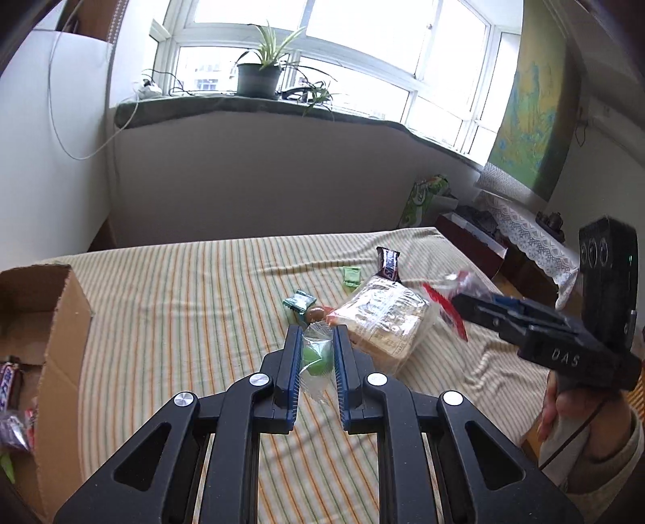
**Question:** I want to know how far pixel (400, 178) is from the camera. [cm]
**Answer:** From the lens, pixel (400, 178) is about 89.0 cm away.

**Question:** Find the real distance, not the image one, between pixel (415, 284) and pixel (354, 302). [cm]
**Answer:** Measured point to point, pixel (415, 284) and pixel (354, 302) are 14.7 cm apart.

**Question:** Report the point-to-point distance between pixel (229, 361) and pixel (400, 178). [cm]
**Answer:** The 3D distance between pixel (229, 361) and pixel (400, 178) comes to 90.8 cm.

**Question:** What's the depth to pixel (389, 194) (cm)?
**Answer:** Measured from the camera, pixel (389, 194) is 91.9 cm away.

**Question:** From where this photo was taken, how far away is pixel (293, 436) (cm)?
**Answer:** The picture puts pixel (293, 436) at a depth of 15.9 cm.

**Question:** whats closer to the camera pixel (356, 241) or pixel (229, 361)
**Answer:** The nearer to the camera, of pixel (356, 241) and pixel (229, 361), is pixel (229, 361).

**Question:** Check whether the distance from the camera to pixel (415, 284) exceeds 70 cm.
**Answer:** No

